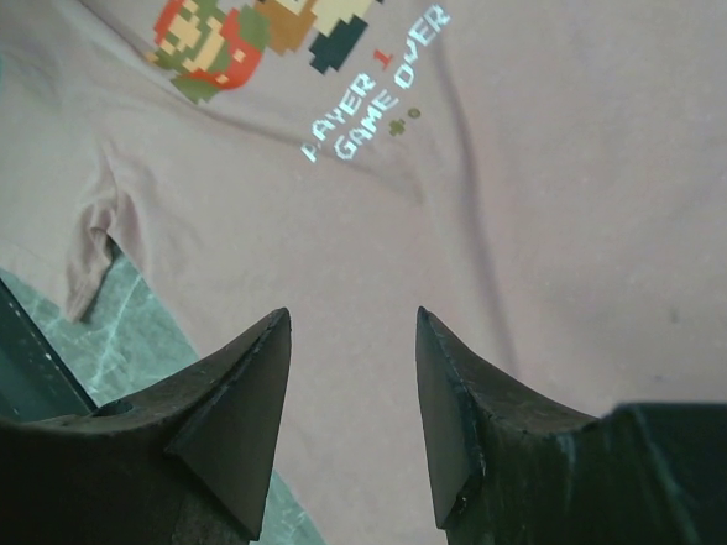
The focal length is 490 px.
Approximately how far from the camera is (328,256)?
0.313 meters

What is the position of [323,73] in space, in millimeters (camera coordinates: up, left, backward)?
(128, 26, -310)

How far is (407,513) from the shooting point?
298 mm

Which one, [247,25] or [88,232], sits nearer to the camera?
[247,25]

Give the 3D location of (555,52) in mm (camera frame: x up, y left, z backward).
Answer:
(120, -105, -261)

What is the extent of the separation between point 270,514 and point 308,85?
28.9cm

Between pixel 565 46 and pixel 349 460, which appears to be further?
pixel 349 460

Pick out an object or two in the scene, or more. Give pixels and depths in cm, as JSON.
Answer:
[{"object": "text", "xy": [371, 104], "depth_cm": 29.9}]

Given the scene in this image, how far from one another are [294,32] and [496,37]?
13.1 centimetres

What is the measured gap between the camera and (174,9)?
0.352m

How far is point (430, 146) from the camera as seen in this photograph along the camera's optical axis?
286 millimetres

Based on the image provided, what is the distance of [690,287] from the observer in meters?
0.241

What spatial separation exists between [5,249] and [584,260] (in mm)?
463

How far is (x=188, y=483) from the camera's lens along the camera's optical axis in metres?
0.069

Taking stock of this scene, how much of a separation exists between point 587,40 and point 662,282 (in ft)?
0.439

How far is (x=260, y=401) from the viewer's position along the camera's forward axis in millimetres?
111

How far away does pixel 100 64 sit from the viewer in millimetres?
380

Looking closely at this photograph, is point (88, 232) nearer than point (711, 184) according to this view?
No
